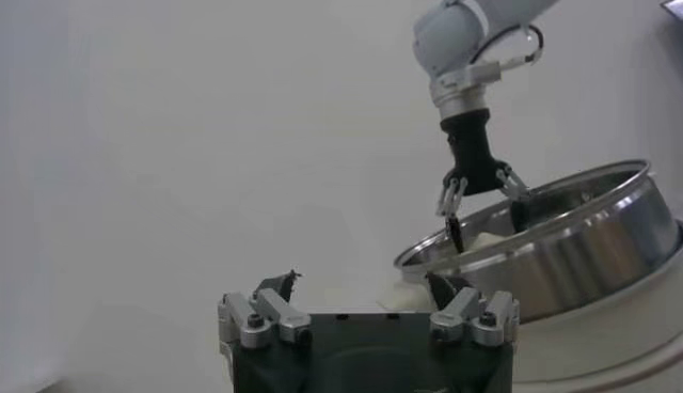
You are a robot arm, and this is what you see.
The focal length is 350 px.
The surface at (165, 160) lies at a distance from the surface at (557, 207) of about 66.7 centimetres.
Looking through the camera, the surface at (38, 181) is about 63.9 centimetres away.
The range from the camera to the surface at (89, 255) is 64.6 centimetres.
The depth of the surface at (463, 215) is 71.6 centimetres.
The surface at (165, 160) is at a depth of 66.7 centimetres.
